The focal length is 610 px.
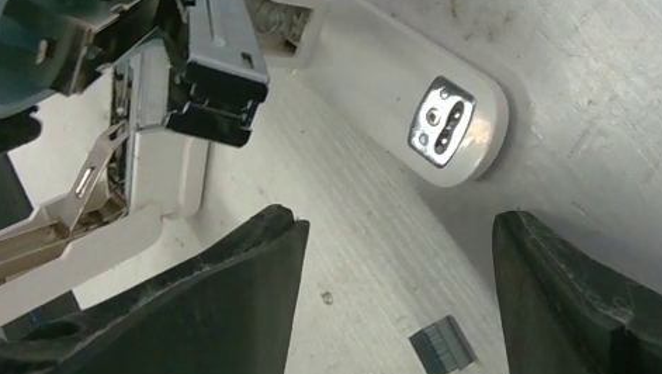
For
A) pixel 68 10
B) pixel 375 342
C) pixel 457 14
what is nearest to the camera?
pixel 68 10

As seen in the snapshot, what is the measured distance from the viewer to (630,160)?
0.409 feet

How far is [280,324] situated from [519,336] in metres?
0.050

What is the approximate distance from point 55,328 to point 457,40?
10.9 cm

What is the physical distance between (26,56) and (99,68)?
1.4cm

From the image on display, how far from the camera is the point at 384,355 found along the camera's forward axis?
0.195m

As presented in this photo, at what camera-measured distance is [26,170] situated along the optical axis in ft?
1.295

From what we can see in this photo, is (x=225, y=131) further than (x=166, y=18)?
No

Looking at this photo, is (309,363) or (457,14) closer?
(457,14)

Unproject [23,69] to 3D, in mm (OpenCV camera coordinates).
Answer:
(-50, -19, 105)

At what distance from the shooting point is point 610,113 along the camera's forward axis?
0.412 feet

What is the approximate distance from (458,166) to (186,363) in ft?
0.287

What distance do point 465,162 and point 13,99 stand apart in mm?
94

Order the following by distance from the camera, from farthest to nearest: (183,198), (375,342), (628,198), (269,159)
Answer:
(183,198)
(269,159)
(375,342)
(628,198)

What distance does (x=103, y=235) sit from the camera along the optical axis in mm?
231

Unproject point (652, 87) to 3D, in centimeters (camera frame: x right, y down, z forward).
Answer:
(6.6, -2.0, 11.8)

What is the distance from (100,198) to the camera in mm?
231

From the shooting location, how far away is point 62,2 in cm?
10.4

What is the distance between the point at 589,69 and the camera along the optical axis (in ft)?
0.415

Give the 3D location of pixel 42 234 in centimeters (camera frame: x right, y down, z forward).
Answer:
(-10.2, 1.6, 23.4)

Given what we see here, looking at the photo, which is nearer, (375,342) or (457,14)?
(457,14)

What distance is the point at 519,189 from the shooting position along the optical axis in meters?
0.146

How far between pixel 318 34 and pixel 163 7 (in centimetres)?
5.0
